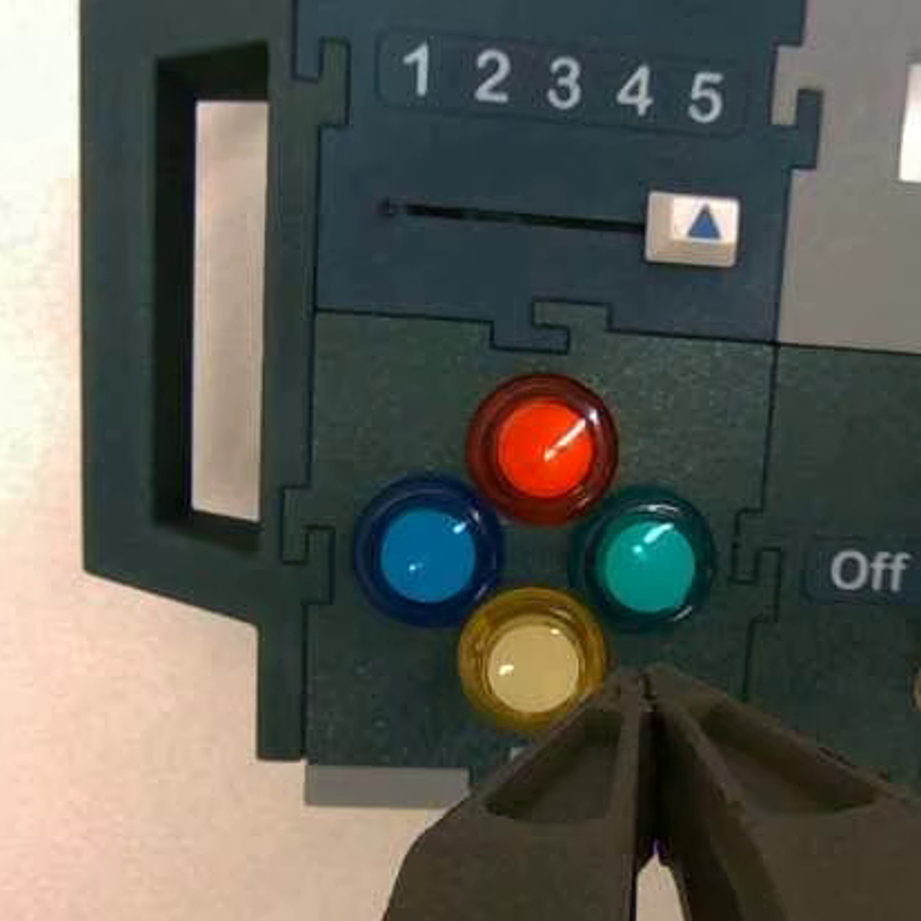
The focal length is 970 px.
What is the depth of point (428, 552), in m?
0.20
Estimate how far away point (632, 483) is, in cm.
21.3
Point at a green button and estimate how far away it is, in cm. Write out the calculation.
Position in the image: (646, 561)
Edge pixels: (599, 567), (695, 567)
Size in the image = 695 - 599 = 96 px
Real size ~ 2.1 cm
Distance = focal length * real size / size in the image = 970 * 2.1 / 96 = 21.2 cm
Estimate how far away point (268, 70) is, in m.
0.20
